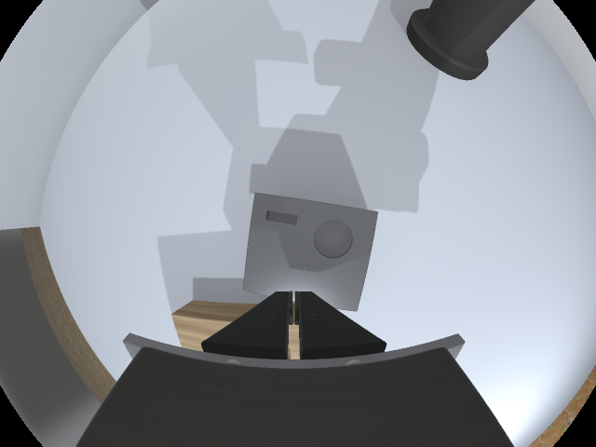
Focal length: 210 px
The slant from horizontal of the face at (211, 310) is 90°.
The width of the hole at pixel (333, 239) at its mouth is 2 cm.
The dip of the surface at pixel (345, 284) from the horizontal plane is 0°.
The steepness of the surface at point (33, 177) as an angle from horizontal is 90°.
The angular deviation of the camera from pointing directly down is 8°.
